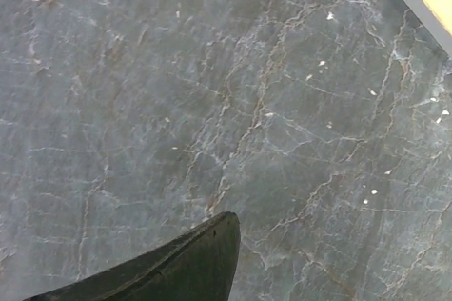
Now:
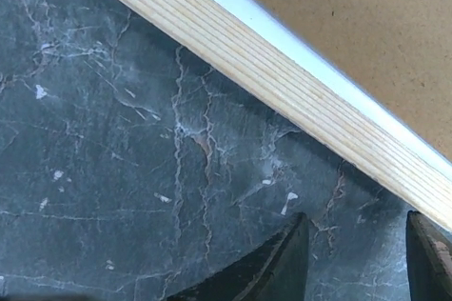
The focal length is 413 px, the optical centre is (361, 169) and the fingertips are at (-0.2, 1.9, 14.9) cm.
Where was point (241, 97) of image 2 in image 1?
[433, 45]
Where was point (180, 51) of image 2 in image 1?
[407, 12]
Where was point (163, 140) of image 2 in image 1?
[383, 58]
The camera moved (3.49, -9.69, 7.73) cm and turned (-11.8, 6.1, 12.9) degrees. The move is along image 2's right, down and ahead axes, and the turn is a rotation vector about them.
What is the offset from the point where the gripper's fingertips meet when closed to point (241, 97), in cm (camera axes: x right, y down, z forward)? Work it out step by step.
Match in image 1: (433, 45)
Lens distortion: small
Without the rotation = (433, 45) rotated by (11.8, -6.1, -12.9) degrees = (351, -62)
Disparity in y = -62 - 97 = -159 px
Pixels from centre = -62 - 169 = -231 px
Depth = (focal length * move down - pixels from centre * move ahead) / disparity = (413 * (-9.69) - (-231) * 7.73) / (-159) = (-4001.97 - (-1785.63)) / (-159) = -2216.34 / (-159) = 13.9 cm
Right of the camera = (x - centre x) * depth / focal length = (241 - 361) * 13.9 / 413 = -4.0 cm
Down from the camera = (y - centre y) * depth / focal length = (97 - 169) * 13.9 / 413 = -2.4 cm
Offset = (right, down, depth) - fingertips = (-4.0, -2.4, 13.9) - (-0.2, 1.9, 14.9) = (-3.8, -4.3, -1.0) cm
Between the fingers? no
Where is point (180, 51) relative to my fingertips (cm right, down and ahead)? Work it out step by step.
Match in image 1: (407, 12)
Lens distortion: small
Without the rotation = (407, 12) rotated by (11.8, -6.1, -12.9) degrees = (315, -96)
Disparity in y = -96 - 51 = -147 px
Pixels from centre = -96 - 169 = -265 px
Depth = (focal length * move down - pixels from centre * move ahead) / disparity = (413 * (-9.69) - (-265) * 7.73) / (-147) = (-4001.97 - (-2048.45)) / (-147) = -1953.52 / (-147) = 13.3 cm
Right of the camera = (x - centre x) * depth / focal length = (180 - 361) * 13.3 / 413 = -5.8 cm
Down from the camera = (y - centre y) * depth / focal length = (51 - 169) * 13.3 / 413 = -3.8 cm
Offset = (right, down, depth) - fingertips = (-5.8, -3.8, 13.3) - (-0.2, 1.9, 14.9) = (-5.6, -5.7, -1.6) cm
Between the fingers? no
